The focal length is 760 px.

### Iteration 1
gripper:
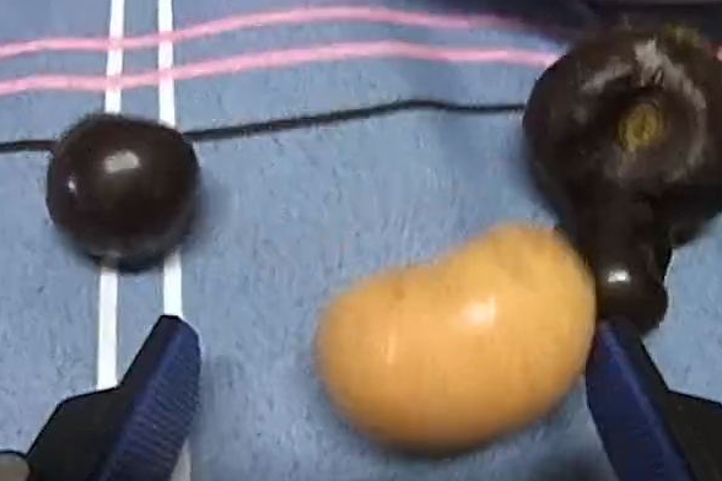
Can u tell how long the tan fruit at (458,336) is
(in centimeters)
5 centimetres

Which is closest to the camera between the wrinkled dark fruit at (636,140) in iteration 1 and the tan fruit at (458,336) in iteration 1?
the tan fruit


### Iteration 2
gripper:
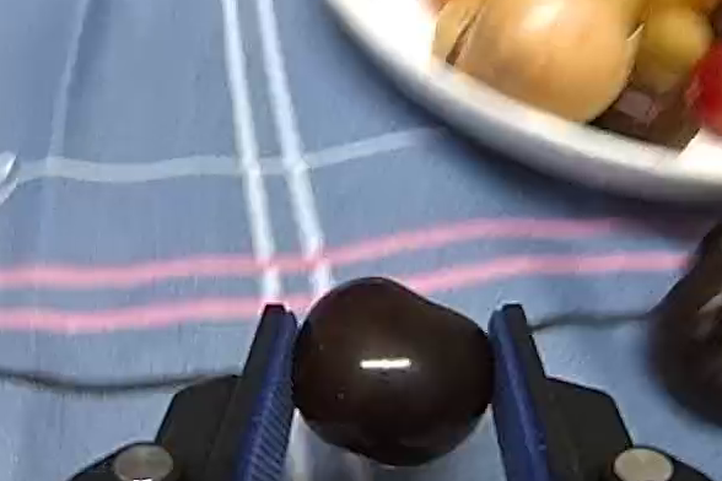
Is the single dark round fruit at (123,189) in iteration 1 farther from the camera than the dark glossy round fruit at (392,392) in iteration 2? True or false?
true

